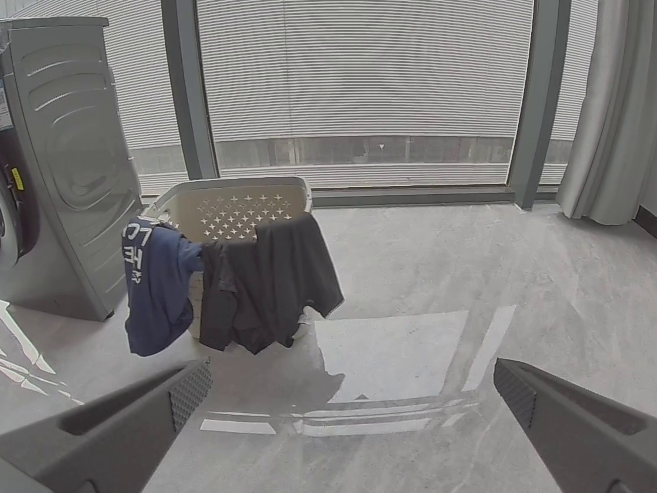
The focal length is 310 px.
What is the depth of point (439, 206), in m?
1.375
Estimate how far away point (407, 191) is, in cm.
140.6
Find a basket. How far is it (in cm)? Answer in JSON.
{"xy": [224, 207], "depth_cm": 80.4}
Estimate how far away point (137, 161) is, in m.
1.302
